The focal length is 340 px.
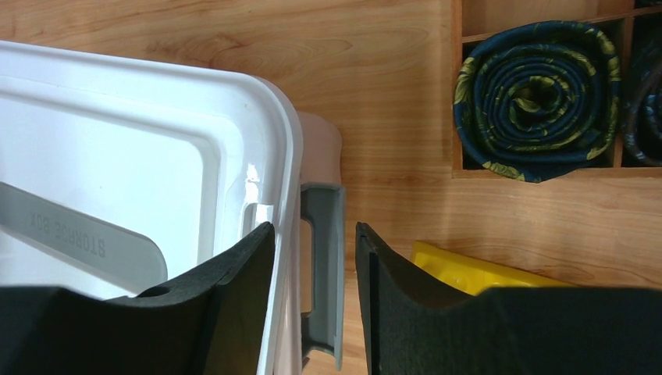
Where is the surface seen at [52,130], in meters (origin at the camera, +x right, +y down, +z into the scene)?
(-0.162, -0.032, 0.196)

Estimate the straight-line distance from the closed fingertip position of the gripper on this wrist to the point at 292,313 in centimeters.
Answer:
4.9

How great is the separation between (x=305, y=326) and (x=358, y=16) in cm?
23.8

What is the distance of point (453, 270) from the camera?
0.886ft

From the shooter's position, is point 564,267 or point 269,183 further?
point 564,267

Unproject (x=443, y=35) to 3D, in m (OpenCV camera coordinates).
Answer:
(0.087, -0.114, 0.254)

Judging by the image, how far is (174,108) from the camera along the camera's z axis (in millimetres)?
158

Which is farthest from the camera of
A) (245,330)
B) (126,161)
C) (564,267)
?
(564,267)

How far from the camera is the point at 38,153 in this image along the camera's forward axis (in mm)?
205

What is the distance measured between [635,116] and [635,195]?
87mm

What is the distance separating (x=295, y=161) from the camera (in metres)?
0.150

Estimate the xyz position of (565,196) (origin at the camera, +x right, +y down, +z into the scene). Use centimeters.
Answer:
(17.3, 0.8, 24.2)

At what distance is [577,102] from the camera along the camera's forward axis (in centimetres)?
19.5

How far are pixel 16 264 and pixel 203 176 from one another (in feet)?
0.610

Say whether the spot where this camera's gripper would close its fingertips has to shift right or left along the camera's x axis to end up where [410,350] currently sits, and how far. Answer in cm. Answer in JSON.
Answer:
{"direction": "right", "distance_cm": 2.0}

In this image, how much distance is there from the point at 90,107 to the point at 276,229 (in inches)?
4.89

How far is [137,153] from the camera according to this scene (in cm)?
17.5

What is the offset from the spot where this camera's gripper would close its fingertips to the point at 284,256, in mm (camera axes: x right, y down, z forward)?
(-14, 13, 6)

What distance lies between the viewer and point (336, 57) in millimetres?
288

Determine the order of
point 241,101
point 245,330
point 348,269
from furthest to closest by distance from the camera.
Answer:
point 348,269, point 241,101, point 245,330

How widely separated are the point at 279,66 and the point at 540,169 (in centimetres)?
22.7

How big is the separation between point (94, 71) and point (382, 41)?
201 mm

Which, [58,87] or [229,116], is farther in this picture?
[58,87]

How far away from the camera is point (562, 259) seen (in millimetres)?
250

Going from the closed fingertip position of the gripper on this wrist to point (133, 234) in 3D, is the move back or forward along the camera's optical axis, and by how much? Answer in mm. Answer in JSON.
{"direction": "forward", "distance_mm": 36}

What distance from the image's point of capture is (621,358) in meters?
0.030

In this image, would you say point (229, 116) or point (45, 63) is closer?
point (229, 116)
